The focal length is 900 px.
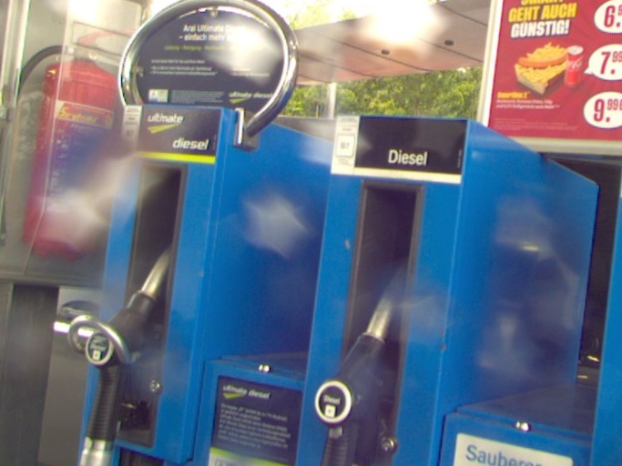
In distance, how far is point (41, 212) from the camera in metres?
1.89

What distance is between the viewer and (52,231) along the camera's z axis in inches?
70.6

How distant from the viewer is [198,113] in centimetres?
131

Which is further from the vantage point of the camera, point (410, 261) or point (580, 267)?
point (410, 261)

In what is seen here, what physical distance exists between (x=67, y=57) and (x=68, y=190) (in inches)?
10.3

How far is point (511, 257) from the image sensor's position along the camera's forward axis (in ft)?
4.25

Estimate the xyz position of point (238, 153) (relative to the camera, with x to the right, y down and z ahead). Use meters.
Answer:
(-0.11, -0.11, 1.31)

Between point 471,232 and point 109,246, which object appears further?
point 109,246

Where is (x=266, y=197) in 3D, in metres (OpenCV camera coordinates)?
(-0.07, -0.06, 1.47)

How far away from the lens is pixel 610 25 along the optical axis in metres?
1.26

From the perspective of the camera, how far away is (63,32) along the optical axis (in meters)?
1.94

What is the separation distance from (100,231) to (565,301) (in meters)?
0.98

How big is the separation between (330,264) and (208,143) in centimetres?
35

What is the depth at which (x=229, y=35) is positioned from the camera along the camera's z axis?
1430 millimetres

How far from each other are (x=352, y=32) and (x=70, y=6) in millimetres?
12050

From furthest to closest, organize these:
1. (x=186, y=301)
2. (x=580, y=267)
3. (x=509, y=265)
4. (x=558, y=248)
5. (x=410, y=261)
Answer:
(x=186, y=301) > (x=410, y=261) > (x=580, y=267) > (x=558, y=248) > (x=509, y=265)

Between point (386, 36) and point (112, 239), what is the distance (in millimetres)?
12261

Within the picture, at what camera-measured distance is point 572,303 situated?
60.7 inches

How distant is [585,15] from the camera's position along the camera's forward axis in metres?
1.43

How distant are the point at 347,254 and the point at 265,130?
0.34m

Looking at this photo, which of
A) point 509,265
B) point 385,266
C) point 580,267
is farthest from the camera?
point 385,266

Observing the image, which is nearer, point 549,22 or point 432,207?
point 432,207

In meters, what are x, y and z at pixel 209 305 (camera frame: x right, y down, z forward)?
(-0.33, 0.23, 2.94)
